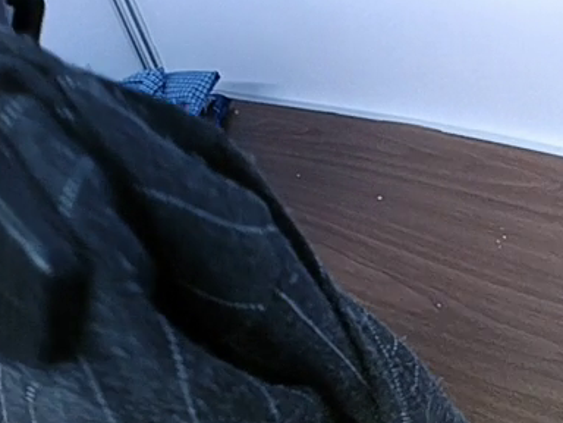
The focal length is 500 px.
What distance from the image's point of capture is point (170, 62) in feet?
2.874

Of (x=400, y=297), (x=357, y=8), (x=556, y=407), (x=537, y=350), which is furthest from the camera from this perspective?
(x=357, y=8)

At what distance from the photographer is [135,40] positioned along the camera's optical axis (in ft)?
2.845

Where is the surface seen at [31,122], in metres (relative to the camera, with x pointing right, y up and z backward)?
(-0.029, 0.011, -0.053)

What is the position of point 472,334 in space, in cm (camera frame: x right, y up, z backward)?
(16.1, -10.2, -38.8)

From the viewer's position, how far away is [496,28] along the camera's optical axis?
0.491 m

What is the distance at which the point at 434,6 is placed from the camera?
0.518m

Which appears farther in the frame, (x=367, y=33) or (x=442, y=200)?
(x=367, y=33)

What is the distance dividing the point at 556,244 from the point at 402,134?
0.248 m

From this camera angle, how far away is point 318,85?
0.706 metres

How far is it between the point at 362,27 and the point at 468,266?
330 millimetres

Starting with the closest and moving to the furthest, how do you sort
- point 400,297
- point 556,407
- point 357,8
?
point 556,407 < point 400,297 < point 357,8

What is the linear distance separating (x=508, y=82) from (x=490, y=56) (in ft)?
0.121

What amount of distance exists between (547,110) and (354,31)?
26.1 cm

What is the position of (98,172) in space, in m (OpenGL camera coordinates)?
(-0.021, 0.004, -0.055)

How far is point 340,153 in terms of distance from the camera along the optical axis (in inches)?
24.06

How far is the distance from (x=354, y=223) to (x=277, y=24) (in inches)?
12.90

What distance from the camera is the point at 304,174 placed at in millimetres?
600

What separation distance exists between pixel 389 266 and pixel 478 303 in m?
0.094

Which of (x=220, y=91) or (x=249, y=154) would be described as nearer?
(x=249, y=154)

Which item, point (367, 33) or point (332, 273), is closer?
point (332, 273)

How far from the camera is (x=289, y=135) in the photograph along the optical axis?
66.8 centimetres

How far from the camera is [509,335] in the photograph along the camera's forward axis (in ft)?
1.233
